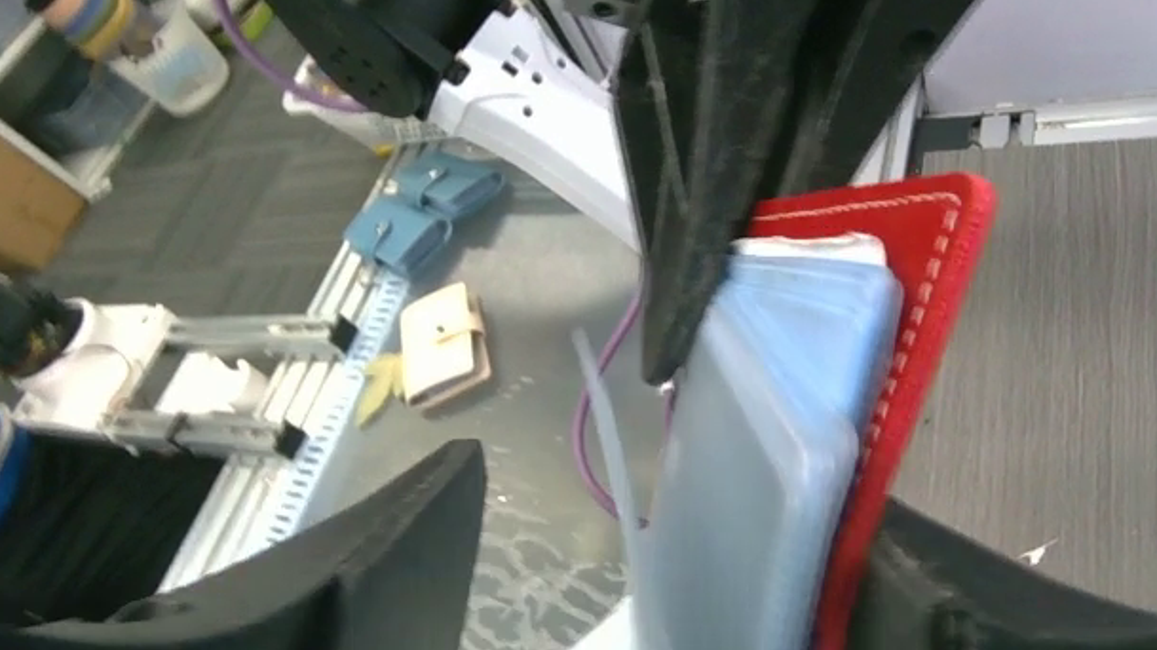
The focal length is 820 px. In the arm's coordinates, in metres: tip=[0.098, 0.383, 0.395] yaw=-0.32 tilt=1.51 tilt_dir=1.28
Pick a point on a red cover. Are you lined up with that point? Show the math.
Red cover: at (928, 215)
Going straight down, the gripper lands at: (660, 497)
Offset right in the image ~ 0.057 m
Offset up in the image ~ 0.006 m
Image right, in the arm's axes = (cos(yaw), sin(yaw)) = (cos(-0.32), sin(-0.32)) = (0.949, -0.315)
Image up, in the arm's axes = (-sin(yaw), cos(yaw)) = (0.315, 0.949)
Move = offset right * image right + offset up * image up = 0.057 * (0.949, -0.315) + 0.006 * (0.315, 0.949) = (0.056, -0.012) m
Goal = tip + move = (0.098, 0.383) + (0.056, -0.012) = (0.154, 0.371) m
Length of the move = sqrt(0.056**2 + (-0.012)**2) = 0.057 m
Lined up (within 0.02 m)? 0.057 >= 0.02, so no
